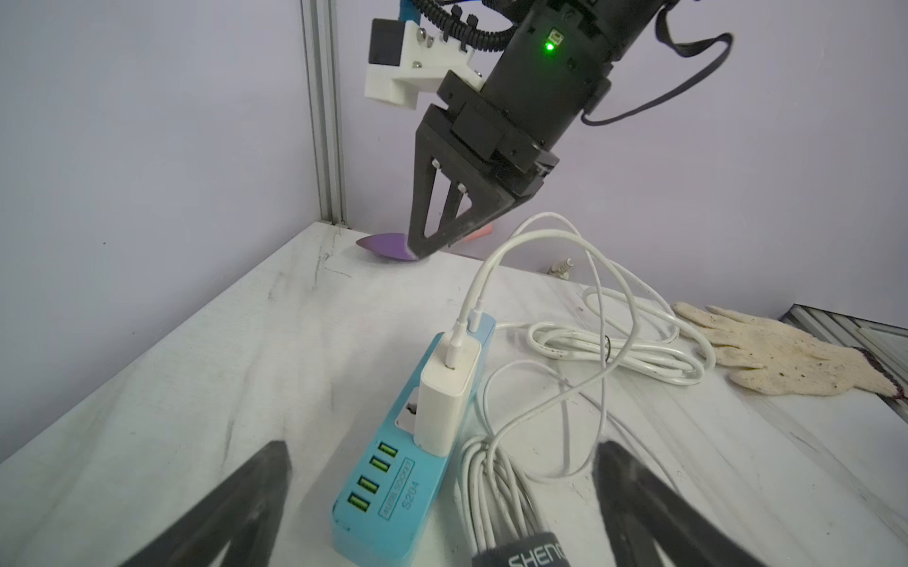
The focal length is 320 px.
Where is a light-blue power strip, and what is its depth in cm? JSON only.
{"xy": [389, 493], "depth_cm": 19.1}
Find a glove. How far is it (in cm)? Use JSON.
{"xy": [777, 359], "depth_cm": 37.5}
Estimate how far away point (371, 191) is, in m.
0.547
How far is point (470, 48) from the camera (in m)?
0.198
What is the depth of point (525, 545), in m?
0.185
